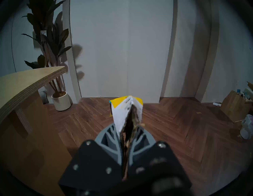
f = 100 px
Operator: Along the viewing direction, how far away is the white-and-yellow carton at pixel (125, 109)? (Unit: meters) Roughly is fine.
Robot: 0.09 meters
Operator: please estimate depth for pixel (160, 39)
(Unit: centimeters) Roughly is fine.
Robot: 107 centimeters
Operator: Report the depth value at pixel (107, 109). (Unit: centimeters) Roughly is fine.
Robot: 133 centimeters
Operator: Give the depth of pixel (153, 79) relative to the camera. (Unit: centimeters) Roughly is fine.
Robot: 131 centimeters
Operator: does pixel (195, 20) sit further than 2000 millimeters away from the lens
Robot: No
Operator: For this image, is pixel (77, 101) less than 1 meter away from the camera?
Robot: No
